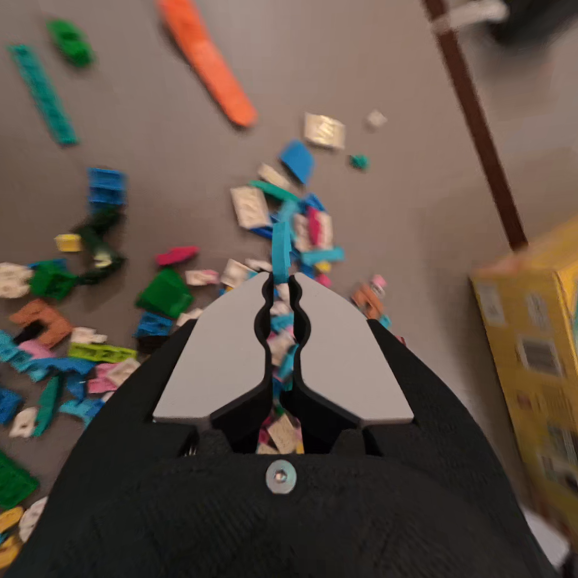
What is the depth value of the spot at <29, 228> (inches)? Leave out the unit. 5
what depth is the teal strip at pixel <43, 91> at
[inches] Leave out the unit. 5
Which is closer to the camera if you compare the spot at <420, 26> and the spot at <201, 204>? spot at <201, 204>
